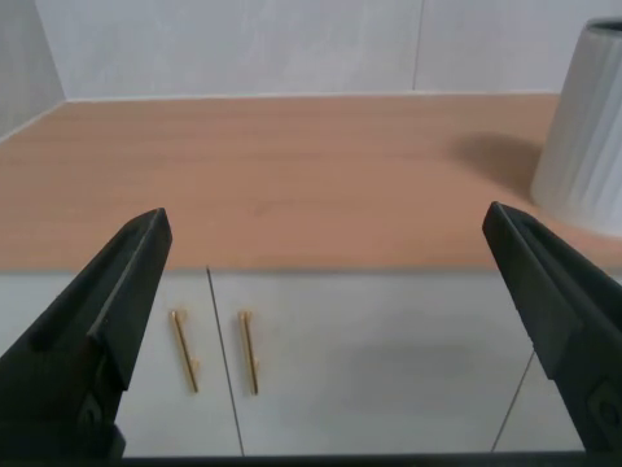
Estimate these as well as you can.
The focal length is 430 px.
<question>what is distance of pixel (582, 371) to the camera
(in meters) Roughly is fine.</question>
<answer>0.09 m</answer>
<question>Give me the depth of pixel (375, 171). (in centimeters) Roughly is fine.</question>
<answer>61 cm</answer>
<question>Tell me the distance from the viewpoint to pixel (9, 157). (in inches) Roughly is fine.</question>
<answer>26 in</answer>
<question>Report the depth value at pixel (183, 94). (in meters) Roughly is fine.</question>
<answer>0.93 m</answer>
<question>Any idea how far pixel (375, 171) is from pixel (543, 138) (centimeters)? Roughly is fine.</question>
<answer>33 cm</answer>
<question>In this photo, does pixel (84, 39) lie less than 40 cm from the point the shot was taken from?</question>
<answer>no</answer>
